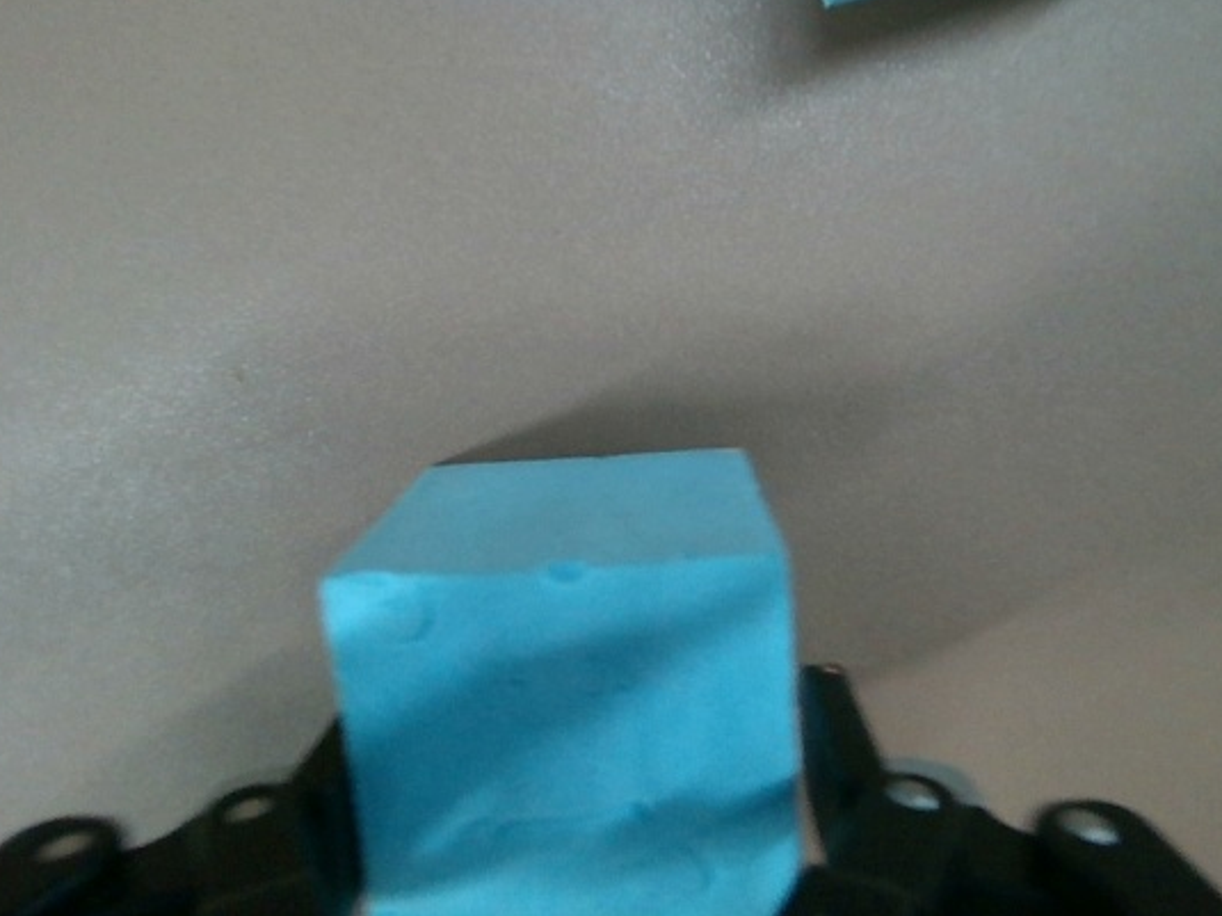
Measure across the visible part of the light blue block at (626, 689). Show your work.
True size ≈ 6.0 cm
Edges: (342, 705), (794, 680)
Size in pixels = √((794 − 342)² + (705 − 680)²) = 453 px
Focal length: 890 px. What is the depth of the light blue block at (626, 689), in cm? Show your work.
Distance from the camera = focal length × true size / size in pixels = 890 × 6.0 / 453 = 11.8 cm
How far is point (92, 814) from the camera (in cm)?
18.6
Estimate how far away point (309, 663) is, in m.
0.18
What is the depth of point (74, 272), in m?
0.17
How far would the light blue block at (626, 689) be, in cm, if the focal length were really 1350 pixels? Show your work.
Distance from the camera = focal length × true size / size in pixels = 1350 × 6.0 / 453 = 17.9 cm
